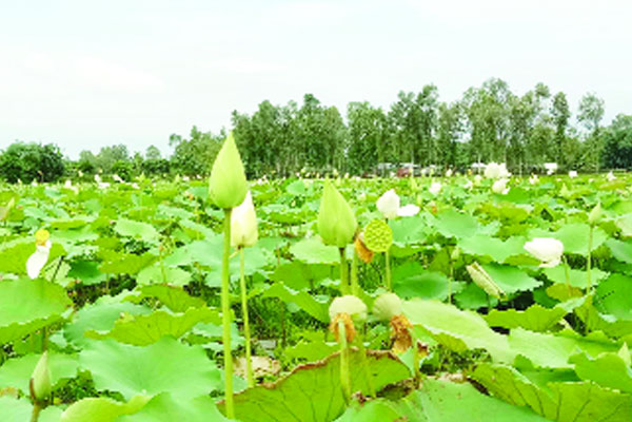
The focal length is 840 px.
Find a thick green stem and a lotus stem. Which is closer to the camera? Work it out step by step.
Thick green stem: pixel (245, 322), depth ≈ 156.6 cm
Lotus stem: pixel (228, 315), depth ≈ 133.8 cm
Comparison: 133.8 < 156.6
Closer to the camera: lotus stem
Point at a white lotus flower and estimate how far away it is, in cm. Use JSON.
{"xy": [243, 224], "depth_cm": 160.9}
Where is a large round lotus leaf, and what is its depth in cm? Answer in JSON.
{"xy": [151, 368], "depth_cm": 160.2}
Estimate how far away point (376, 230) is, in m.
1.407
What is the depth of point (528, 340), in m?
1.606
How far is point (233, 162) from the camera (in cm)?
135.7
